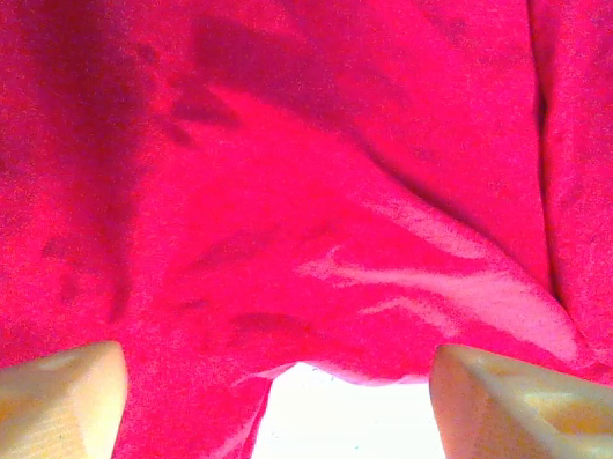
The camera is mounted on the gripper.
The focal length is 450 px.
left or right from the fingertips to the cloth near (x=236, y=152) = left
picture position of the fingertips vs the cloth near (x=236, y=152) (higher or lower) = lower
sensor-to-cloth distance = 173 millimeters
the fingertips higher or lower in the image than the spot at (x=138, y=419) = higher
